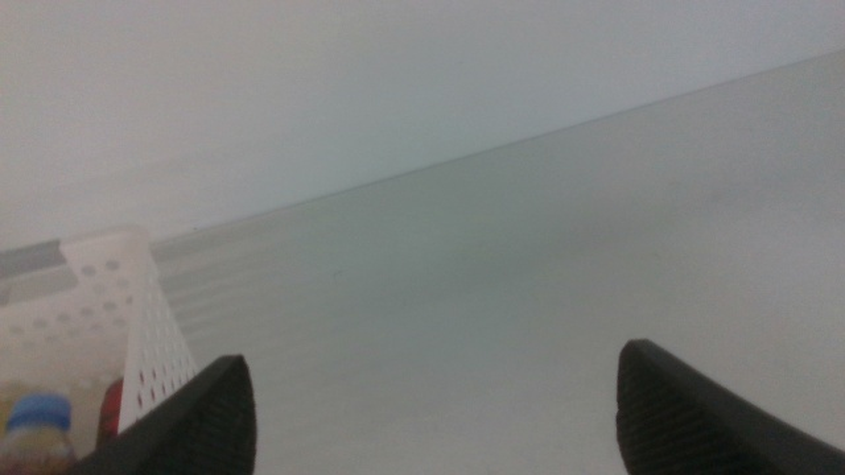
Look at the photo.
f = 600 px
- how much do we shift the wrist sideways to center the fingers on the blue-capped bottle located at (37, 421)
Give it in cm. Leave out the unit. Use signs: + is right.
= -22.3
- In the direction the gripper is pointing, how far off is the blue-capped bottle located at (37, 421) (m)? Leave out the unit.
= 0.182
